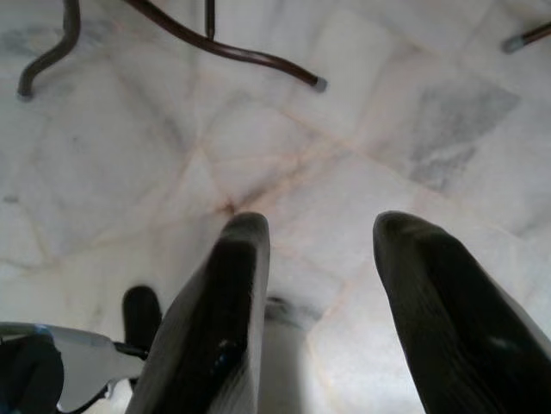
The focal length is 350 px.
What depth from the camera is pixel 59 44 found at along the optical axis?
63.4cm

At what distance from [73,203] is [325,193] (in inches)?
20.33

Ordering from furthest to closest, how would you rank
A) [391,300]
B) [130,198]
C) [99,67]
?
[99,67]
[130,198]
[391,300]

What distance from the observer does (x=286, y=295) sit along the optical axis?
0.654m

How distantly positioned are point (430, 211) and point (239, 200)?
36.8cm

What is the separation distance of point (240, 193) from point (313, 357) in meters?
0.336

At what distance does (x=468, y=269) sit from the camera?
0.064 metres

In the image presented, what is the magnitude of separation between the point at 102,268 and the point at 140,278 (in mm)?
83

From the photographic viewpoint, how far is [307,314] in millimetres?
645

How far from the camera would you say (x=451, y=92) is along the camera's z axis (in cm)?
70.3

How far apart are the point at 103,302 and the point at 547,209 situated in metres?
0.863

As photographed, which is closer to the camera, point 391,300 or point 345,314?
point 391,300

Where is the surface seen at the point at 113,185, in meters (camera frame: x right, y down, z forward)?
(-0.334, -0.033, 0.711)

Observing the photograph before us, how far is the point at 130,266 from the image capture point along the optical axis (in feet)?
2.233

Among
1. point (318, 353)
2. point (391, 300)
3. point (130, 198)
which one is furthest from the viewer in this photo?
point (130, 198)

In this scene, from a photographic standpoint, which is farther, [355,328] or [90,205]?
[90,205]

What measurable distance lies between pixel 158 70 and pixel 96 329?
0.552 metres

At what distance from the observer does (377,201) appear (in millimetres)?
672

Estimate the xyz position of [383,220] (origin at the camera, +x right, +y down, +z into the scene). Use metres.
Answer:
(0.030, 0.005, 0.095)

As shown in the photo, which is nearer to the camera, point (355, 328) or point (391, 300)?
point (391, 300)

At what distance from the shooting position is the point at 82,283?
26.87 inches

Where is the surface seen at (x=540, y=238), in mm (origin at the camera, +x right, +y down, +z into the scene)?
(489, 67, 636)

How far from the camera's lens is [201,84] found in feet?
2.419
